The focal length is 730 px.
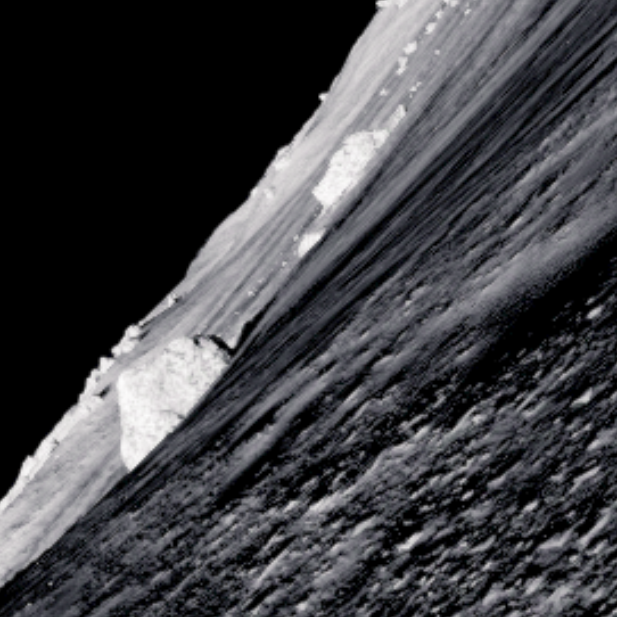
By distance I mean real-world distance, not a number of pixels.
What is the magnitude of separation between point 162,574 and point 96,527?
15.0ft

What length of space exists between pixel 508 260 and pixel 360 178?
148 ft

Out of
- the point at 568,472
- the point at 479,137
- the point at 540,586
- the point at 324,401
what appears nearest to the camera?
the point at 540,586

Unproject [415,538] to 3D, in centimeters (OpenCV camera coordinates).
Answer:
(29, 67, 216)

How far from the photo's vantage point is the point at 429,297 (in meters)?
4.43

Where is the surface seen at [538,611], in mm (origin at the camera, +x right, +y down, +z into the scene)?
(438, 597, 1490)

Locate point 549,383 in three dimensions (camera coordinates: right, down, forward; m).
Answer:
(0.71, 0.23, 2.33)

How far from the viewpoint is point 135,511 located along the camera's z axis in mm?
6657

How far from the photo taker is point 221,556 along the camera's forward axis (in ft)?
11.3

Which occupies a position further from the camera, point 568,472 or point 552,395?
point 552,395

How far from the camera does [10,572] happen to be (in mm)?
70044

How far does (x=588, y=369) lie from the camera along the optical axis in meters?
2.20

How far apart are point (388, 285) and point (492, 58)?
27.0 metres

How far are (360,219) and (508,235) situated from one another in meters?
20.5

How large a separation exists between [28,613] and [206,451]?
2.21m

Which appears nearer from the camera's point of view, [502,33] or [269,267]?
[502,33]

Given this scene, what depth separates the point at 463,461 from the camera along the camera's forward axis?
2338mm

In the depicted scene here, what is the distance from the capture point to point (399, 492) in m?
2.50

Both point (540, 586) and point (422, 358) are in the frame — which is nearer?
point (540, 586)

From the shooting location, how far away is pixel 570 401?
212 cm

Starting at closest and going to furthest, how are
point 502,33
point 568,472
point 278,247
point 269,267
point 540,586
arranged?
point 540,586
point 568,472
point 502,33
point 269,267
point 278,247

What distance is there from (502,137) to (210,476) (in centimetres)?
599

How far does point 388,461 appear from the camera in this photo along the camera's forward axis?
2814 millimetres
